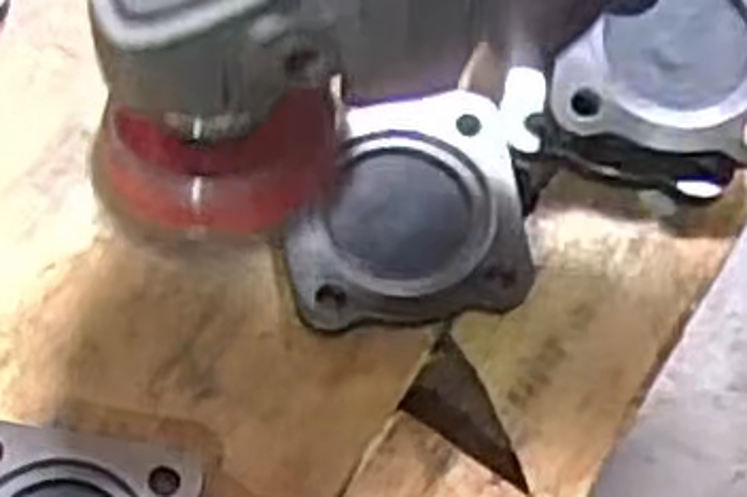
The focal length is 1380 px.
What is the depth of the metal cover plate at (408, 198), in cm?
40.5
